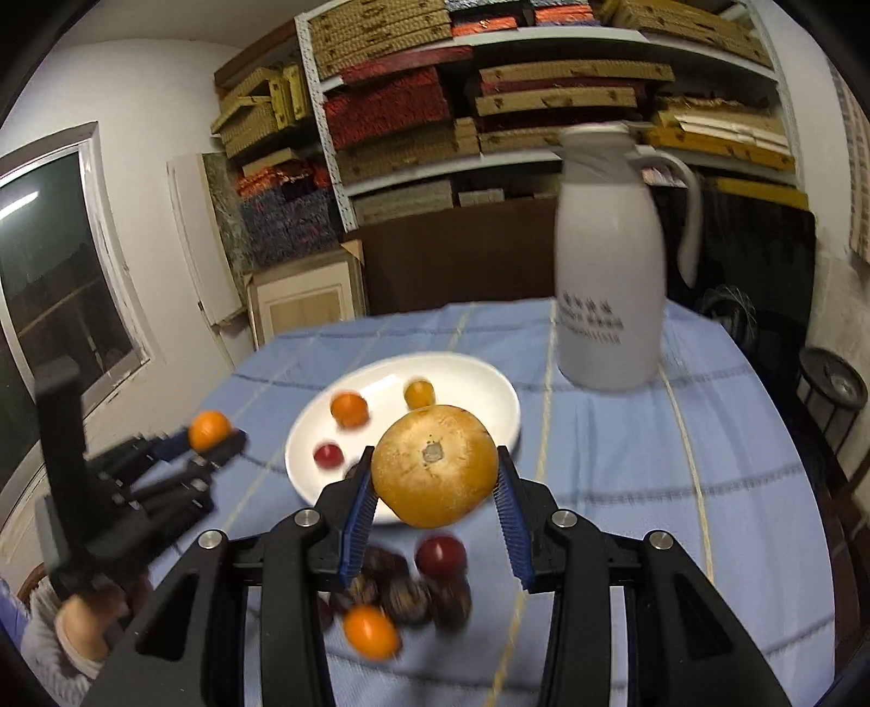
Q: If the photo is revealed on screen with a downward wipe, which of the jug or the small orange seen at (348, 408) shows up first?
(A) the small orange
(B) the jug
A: (B)
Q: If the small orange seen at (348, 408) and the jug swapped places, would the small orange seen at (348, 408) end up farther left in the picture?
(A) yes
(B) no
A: (B)
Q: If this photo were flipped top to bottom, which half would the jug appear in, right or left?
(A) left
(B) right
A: (B)
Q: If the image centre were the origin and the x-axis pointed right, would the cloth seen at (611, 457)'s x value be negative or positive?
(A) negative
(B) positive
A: (B)
